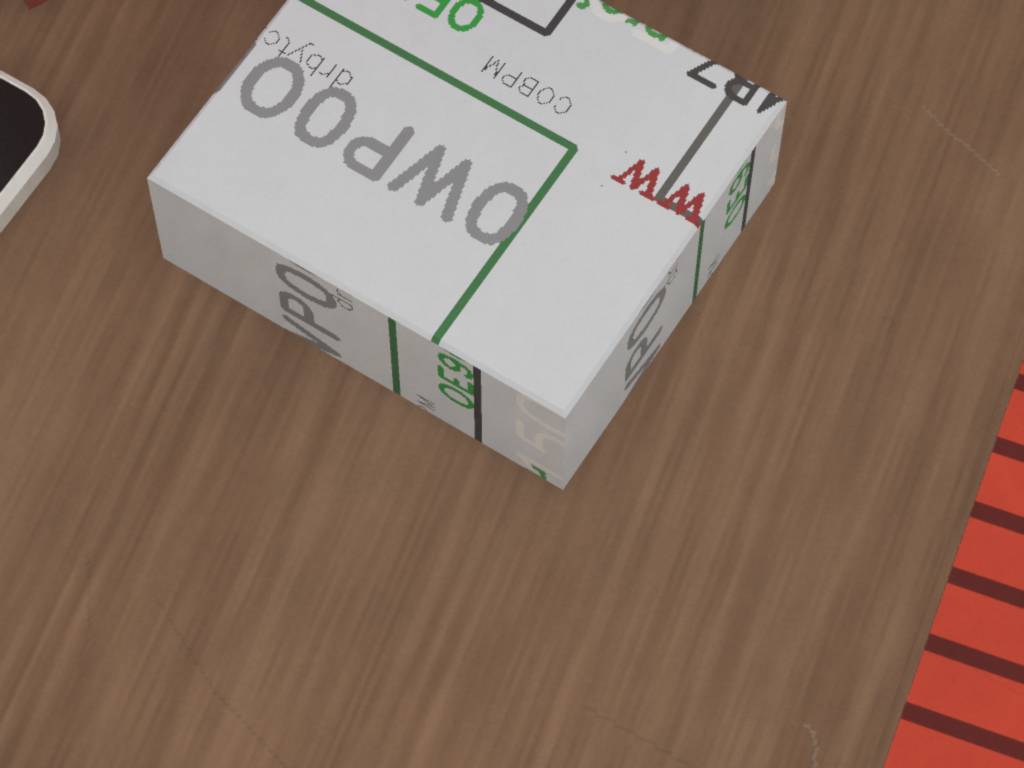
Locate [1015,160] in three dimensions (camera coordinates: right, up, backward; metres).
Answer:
(0.094, 0.042, -0.601)

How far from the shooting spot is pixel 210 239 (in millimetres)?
571

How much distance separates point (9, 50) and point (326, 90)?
75 millimetres

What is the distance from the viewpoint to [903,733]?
50.87 inches

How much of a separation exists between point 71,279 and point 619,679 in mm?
126

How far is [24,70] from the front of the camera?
61.0 cm

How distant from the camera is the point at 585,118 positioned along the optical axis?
56.9 centimetres

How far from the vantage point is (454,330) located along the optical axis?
551 mm

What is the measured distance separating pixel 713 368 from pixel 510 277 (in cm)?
4.8

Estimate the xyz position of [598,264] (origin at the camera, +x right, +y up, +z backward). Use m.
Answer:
(0.015, 0.021, -0.556)

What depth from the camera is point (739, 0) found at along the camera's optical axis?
0.62m

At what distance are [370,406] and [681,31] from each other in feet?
0.32

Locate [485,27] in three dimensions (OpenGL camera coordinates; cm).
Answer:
(-0.5, 6.4, -57.7)

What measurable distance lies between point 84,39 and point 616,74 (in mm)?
108

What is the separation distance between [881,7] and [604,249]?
94 mm

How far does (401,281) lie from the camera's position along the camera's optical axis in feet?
1.82

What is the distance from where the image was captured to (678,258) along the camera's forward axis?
1.833 feet

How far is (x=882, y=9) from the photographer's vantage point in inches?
24.25
